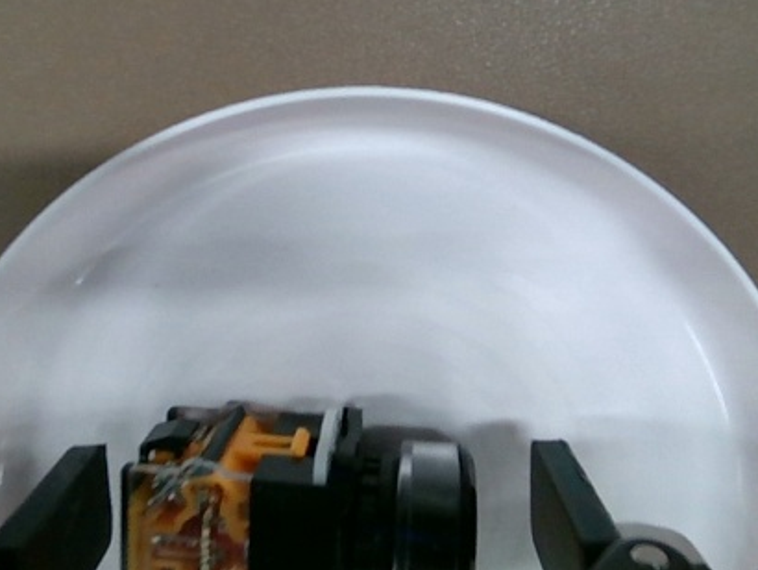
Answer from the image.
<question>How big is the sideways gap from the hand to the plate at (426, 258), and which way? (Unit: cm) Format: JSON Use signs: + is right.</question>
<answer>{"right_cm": 2.3}</answer>
